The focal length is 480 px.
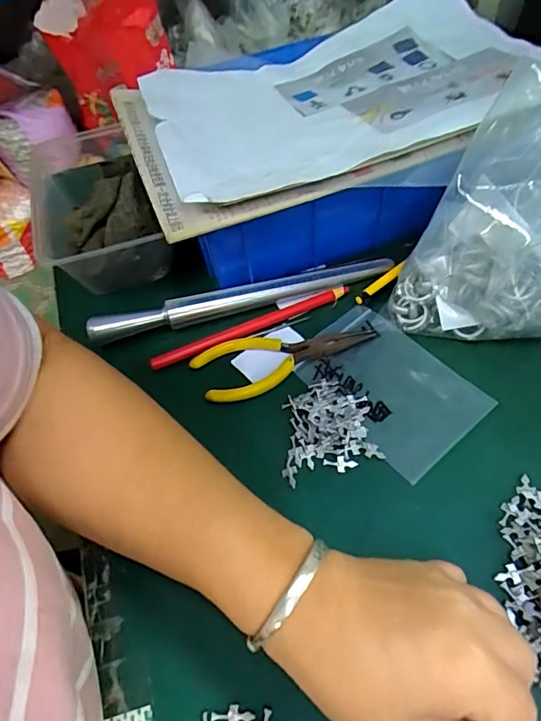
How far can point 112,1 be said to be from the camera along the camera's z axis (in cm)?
147.9

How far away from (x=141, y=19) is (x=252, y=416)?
5.521ft

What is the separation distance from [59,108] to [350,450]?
6.175 feet

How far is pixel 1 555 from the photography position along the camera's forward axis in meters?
0.18

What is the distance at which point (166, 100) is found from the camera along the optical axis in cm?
40.0

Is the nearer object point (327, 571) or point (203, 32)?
point (327, 571)

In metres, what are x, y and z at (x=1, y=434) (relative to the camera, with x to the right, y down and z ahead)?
(-0.127, 0.035, 0.227)

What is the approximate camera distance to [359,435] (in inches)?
12.36

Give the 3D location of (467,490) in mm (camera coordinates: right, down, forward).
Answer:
(120, 79, 291)

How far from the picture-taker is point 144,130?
365 millimetres

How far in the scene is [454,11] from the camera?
39.4cm

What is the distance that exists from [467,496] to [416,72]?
319mm

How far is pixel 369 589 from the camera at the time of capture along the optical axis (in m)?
0.21

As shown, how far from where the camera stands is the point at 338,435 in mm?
312

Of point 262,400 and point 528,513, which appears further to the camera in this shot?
point 262,400

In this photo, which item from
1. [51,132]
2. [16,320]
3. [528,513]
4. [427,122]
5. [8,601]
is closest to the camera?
[8,601]

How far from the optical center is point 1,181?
1.75 m

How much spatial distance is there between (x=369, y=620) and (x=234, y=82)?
0.43 m

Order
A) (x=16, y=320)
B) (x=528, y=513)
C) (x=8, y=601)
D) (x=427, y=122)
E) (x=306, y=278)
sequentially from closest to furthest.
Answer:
(x=8, y=601) → (x=16, y=320) → (x=528, y=513) → (x=427, y=122) → (x=306, y=278)

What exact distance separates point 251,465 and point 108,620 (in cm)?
11.9

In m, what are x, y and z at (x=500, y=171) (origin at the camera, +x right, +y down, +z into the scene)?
(0.150, -0.124, 0.313)

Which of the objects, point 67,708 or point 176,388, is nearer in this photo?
point 67,708

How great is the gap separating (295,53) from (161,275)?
0.789 feet
